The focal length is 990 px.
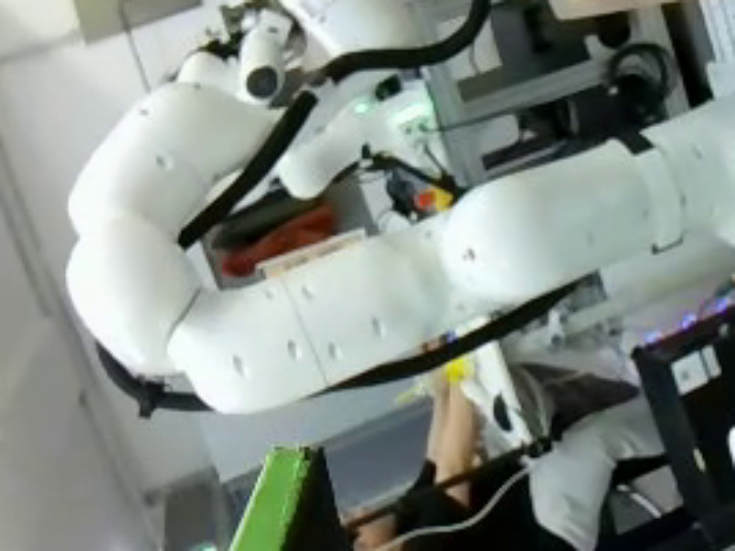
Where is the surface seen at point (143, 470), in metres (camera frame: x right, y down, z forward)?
(-1.348, 1.151, 5.795)

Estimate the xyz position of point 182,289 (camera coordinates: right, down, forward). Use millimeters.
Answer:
(-170, 14, 909)

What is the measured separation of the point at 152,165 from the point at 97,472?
15.211 ft

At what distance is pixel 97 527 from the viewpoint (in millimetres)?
4786

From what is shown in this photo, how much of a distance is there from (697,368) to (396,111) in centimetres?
99.3

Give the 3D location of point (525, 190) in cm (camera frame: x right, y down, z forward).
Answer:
(13.8, -7.5, 87.1)

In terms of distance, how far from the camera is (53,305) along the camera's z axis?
6.13m

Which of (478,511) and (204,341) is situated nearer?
(204,341)

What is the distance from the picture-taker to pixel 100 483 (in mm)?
5217

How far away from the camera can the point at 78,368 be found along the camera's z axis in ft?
19.49

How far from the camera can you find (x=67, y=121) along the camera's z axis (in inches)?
248.67

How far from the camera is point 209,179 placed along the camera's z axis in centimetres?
97.3

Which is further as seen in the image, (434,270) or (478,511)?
(478,511)

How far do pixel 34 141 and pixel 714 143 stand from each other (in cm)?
597.7

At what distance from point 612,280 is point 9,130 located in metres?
4.80

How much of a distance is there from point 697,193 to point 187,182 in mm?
487

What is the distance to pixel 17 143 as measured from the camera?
6.24 m

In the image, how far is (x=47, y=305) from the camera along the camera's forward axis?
612.4 centimetres

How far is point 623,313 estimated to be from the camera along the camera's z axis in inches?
102.13

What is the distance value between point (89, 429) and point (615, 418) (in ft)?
11.98
